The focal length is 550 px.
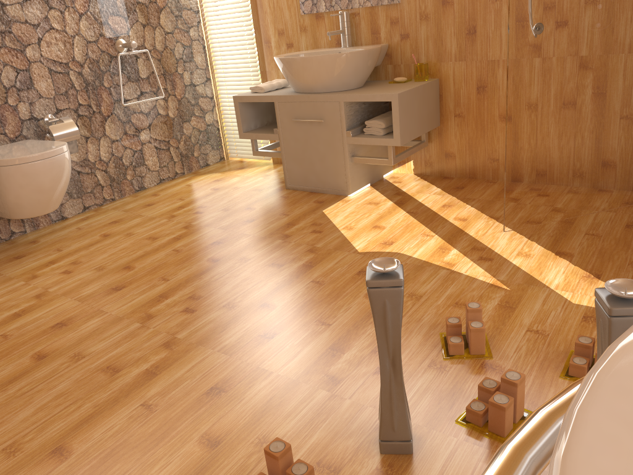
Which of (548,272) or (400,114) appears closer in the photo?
(548,272)

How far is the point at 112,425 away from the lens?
4.90 feet

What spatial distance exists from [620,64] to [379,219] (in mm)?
1219

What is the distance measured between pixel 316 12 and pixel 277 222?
142cm

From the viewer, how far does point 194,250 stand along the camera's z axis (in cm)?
261

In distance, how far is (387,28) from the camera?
3.15 m

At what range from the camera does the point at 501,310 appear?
1.83 meters

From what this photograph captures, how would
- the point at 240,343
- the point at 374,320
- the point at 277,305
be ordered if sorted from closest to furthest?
1. the point at 374,320
2. the point at 240,343
3. the point at 277,305

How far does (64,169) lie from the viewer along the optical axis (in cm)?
274

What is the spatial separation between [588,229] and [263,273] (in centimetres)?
141

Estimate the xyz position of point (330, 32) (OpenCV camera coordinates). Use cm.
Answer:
(8, -117, 313)

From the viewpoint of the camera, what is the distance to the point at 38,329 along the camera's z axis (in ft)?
6.72

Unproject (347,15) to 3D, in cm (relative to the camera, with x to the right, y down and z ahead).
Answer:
(18, -130, 321)

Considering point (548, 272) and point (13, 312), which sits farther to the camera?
point (13, 312)

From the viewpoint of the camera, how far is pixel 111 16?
11.0ft

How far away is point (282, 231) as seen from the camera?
2724 millimetres

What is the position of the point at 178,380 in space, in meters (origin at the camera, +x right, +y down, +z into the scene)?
(-0.42, 0.43, 1.66)

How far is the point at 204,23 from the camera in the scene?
3.93m

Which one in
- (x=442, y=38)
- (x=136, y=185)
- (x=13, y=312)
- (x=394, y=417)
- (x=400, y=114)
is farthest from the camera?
(x=136, y=185)

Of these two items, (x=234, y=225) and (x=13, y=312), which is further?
(x=234, y=225)

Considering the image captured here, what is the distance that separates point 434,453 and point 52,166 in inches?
88.1

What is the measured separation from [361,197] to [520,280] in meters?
1.25

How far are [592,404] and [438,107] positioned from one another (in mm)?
2915
